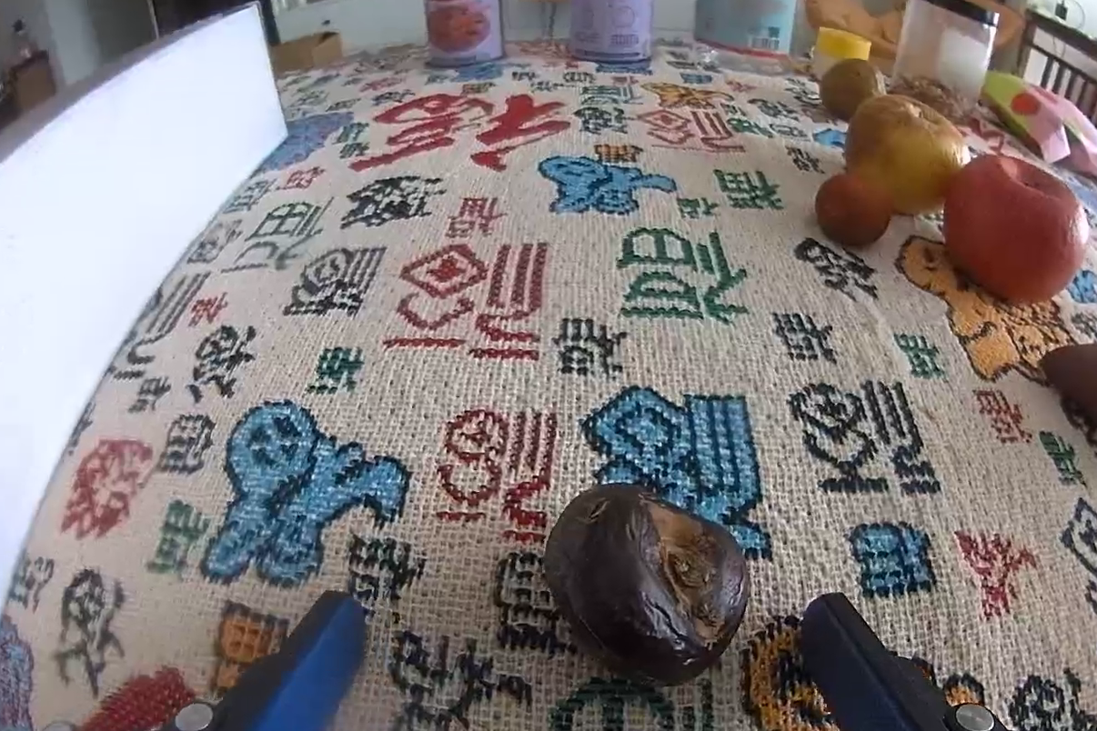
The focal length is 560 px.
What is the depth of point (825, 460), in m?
0.14
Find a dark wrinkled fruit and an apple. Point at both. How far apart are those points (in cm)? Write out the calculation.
Dark wrinkled fruit: pixel (649, 582), depth ≈ 9.0 cm
Apple: pixel (1013, 225), depth ≈ 15.8 cm
Difference across the image ≈ 19.1 cm
Depth difference = 15.8 - 9.0 = 6.8 cm
Straight-line distance = sqrt(difference across the image^2 + depth difference^2) = sqrt(19.1^2 + 6.8^2) = 20.3 cm
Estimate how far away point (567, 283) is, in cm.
18.3
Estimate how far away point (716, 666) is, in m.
0.11
